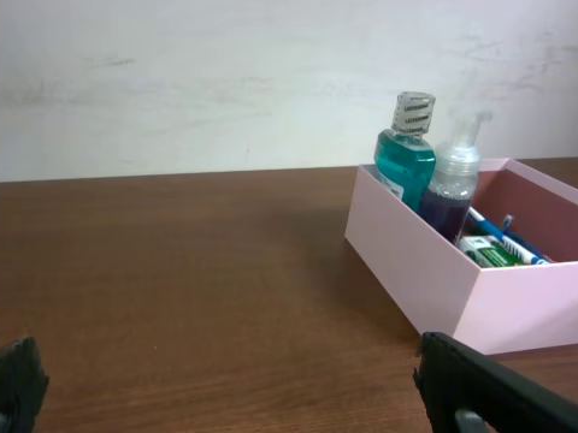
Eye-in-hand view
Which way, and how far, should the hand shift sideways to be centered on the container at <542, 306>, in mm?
Right: 232 mm
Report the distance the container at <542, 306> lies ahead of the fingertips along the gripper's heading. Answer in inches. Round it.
6 in
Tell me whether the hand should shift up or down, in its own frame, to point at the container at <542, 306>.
Down
